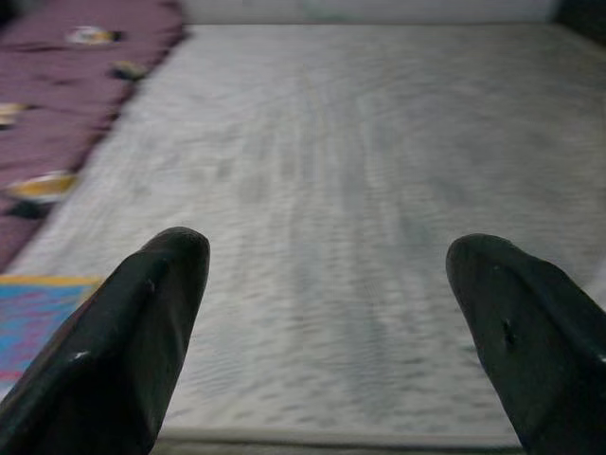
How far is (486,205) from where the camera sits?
0.541 metres

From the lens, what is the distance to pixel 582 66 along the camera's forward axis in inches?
37.47

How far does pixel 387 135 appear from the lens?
2.289ft

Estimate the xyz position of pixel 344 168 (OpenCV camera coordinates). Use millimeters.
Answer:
(63, -95, 613)

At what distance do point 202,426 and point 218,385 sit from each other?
36mm

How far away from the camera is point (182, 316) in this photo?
8.5cm

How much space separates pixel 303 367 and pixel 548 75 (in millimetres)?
951

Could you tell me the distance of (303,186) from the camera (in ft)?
1.895

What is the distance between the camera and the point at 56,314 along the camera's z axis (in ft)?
1.314

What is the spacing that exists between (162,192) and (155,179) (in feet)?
0.132

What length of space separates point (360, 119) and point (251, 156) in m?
0.238

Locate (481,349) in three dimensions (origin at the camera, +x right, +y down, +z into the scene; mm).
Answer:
(41, 28, 88)

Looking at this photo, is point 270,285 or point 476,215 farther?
point 476,215

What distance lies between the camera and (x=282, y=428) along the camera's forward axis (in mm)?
320

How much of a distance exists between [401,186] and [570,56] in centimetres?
80.7

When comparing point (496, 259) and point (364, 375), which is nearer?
point (496, 259)

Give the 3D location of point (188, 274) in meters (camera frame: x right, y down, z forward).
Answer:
(-0.027, 0.011, 0.089)

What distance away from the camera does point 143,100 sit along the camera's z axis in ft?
2.697

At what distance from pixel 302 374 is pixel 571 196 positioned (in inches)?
18.93

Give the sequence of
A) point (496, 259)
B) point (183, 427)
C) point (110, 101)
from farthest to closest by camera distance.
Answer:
point (110, 101), point (183, 427), point (496, 259)

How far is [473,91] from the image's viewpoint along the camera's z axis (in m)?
0.852

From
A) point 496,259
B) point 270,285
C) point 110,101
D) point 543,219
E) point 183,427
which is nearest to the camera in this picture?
point 496,259

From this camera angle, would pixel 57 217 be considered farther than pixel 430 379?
Yes
